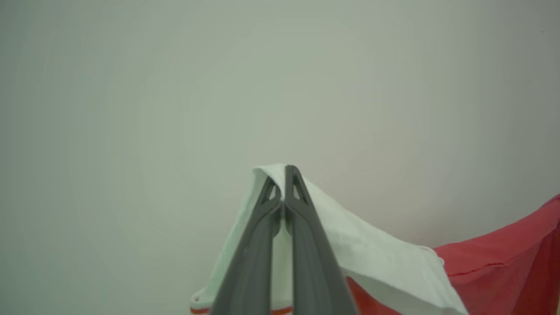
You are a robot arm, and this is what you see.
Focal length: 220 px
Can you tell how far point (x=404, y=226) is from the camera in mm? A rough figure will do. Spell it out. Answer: three hundred forty millimetres
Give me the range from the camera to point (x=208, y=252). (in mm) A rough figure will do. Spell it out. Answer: two hundred seventy millimetres
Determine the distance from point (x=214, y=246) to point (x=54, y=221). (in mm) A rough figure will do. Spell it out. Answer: one hundred ninety-nine millimetres
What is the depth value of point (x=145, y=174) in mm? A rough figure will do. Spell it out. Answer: two hundred eighty-two millimetres
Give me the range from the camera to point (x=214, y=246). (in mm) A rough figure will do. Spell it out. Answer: two hundred seventy-three millimetres
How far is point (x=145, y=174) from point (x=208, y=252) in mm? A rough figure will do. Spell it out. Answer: one hundred thirty-two millimetres
